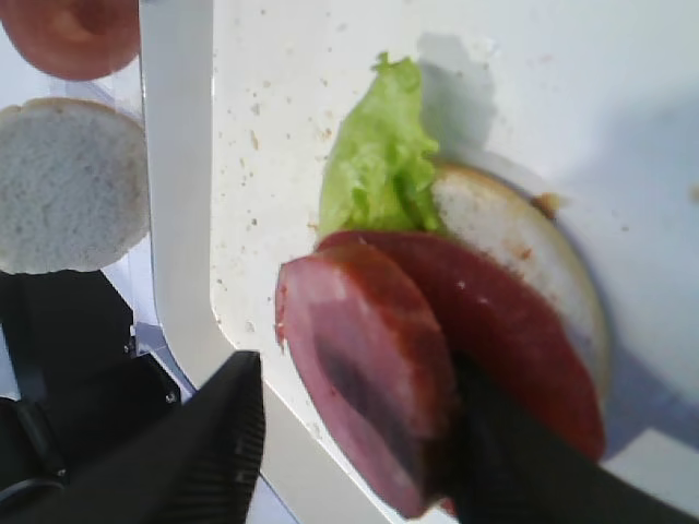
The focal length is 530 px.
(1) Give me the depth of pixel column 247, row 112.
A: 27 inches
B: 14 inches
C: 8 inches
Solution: C
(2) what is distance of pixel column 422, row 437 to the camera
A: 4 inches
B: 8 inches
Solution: A
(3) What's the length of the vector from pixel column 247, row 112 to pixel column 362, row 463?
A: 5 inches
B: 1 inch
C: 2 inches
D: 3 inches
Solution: A
